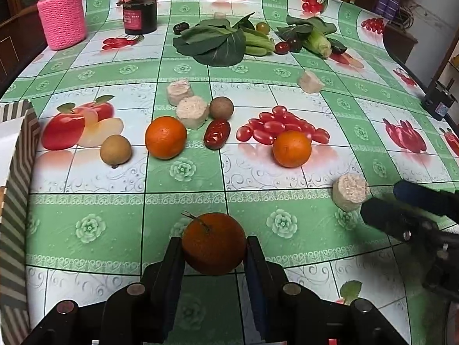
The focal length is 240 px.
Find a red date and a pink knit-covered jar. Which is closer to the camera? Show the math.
Red date: pixel (217, 133), depth ≈ 18.7 cm
Pink knit-covered jar: pixel (61, 15), depth ≈ 25.4 cm
Depths: 18.7 < 25.4
Closer to the camera: red date
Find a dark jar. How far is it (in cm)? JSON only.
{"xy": [140, 13], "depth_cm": 29.7}
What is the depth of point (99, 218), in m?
0.154
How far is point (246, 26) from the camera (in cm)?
29.9
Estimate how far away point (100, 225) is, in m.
0.151
